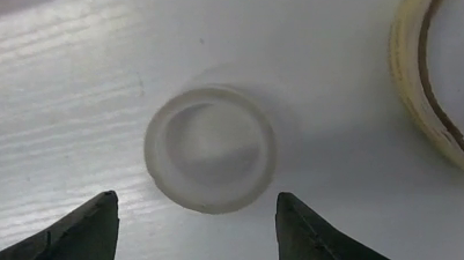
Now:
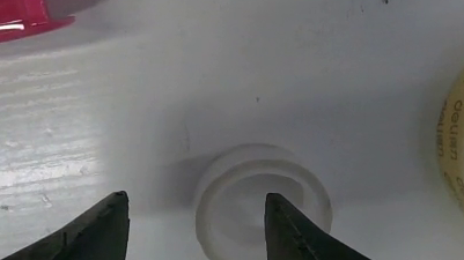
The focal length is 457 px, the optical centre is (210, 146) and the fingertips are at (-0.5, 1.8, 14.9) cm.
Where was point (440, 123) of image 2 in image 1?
[389, 42]
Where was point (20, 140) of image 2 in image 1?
out of view
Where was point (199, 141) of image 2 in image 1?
[152, 85]
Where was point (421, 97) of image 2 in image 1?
[367, 20]
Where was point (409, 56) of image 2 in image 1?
out of view
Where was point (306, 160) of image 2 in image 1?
[255, 95]
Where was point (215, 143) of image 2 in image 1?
[166, 87]
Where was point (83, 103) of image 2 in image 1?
[46, 60]
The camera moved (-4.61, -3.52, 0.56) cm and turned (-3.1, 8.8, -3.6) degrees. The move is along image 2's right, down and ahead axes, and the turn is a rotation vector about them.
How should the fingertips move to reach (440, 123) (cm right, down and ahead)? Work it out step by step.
Same point in image 1: (389, 42)
Lens distortion: small
Without the rotation = (389, 42) rotated by (3.1, -8.8, 3.6) degrees = (320, 30)
Shift in x = 320 − 440 = -120 px
Pixels from centre = 320 − 210 = 110 px
Depth = (focal length × move right − pixels from centre × move ahead) ÷ shift = (457 × (-4.61) − 110 × 0.56) ÷ (-120) = (-2106.77 − 61.6) ÷ (-120) = -2168.37 ÷ (-120) = 18.1 cm
Right of the camera = (x − centre x) × depth ÷ focal length = (440 − 210) × 18.1 ÷ 457 = 9.1 cm
Down from the camera = (y − centre y) × depth ÷ focal length = (123 − 146) × 18.1 ÷ 457 = -0.9 cm
Offset = (right, down, depth) − fingertips = (9.1, -0.9, 18.1) − (-0.5, 1.8, 14.9) = (9.6, -2.7, 3.2) cm
Between the fingers? no
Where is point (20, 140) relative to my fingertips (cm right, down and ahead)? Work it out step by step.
Same point in image 1: out of view, so can't triangulate
Depth by eye ≈ 16.9 cm
Right of the camera = (x − centre x) × depth ÷ focal length = (20 − 210) × 16.9 ÷ 457 = -7.0 cm
Down from the camera = (y − centre y) × depth ÷ focal length = (140 − 146) × 16.9 ÷ 457 = -0.2 cm
Offset = (right, down, depth) − fingertips = (-7.0, -0.2, 16.9) − (-0.5, 1.8, 14.9) = (-6.5, -2.0, 2.0) cm
Between the fingers? no
